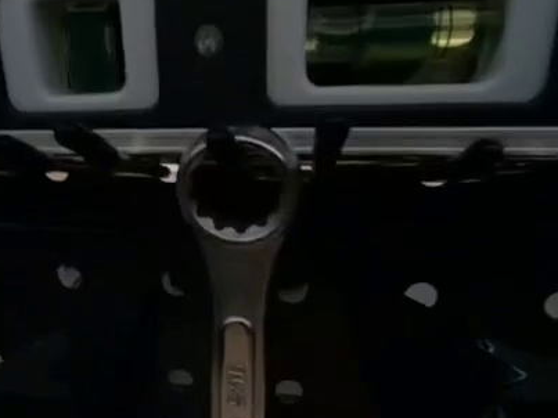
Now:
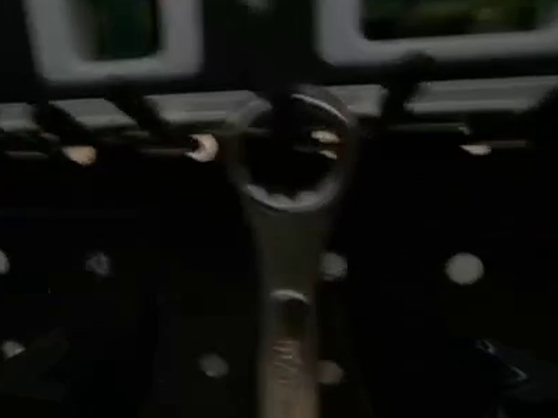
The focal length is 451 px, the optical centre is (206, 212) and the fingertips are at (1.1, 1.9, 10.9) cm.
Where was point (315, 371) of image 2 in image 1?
[265, 391]
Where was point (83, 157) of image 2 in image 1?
[57, 175]
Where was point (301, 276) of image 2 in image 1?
[249, 302]
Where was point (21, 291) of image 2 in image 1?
[2, 297]
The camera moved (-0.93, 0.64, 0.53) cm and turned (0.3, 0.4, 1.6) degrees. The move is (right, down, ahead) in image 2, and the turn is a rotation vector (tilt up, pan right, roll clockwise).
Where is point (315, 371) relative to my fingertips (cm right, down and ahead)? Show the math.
Same point in image 1: (265, 391)
Lens distortion: small
Corrected for the turn = (265, 391) rotated by (-0.3, -0.4, -1.6) degrees = (267, 392)
Parallax in x = 267 - 315 = -48 px
Pixels from centre = 267 - 206 = 61 px
Depth = (focal length * move right - pixels from centre * move ahead) / parallax = (451 * (-0.93) - 61 * 0.53) / (-48) = (-419.43 - 32.33) / (-48) = -451.76 / (-48) = 9.4 cm
Right of the camera = (x - centre x) * depth / focal length = (315 - 206) * 9.4 / 451 = 2.3 cm
Down from the camera = (y - centre y) * depth / focal length = (371 - 212) * 9.4 / 451 = 3.3 cm
Offset = (right, down, depth) - fingertips = (2.3, 3.3, 9.4) - (1.1, 1.9, 10.9) = (1.2, 1.4, -1.5) cm
If I closed now, would that point be between the fingertips? yes
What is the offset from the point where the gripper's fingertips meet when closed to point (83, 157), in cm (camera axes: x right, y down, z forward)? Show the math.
Same point in image 1: (57, 175)
Lens distortion: small
Corrected for the turn = (57, 175) rotated by (-0.3, -0.4, -1.6) degrees = (53, 182)
Parallax in x = 53 - 83 = -30 px
Pixels from centre = 53 - 206 = -153 px
Depth = (focal length * move right - pixels from centre * move ahead) / parallax = (451 * (-0.93) - (-153) * 0.53) / (-30) = (-419.43 - (-81.09)) / (-30) = -338.34 / (-30) = 11.3 cm
Right of the camera = (x - centre x) * depth / focal length = (83 - 206) * 11.3 / 451 = -3.1 cm
Down from the camera = (y - centre y) * depth / focal length = (157 - 212) * 11.3 / 451 = -1.4 cm
Offset = (right, down, depth) - fingertips = (-3.1, -1.4, 11.3) - (1.1, 1.9, 10.9) = (-4.2, -3.3, 0.4) cm
If I closed now, would that point be between the fingertips? no
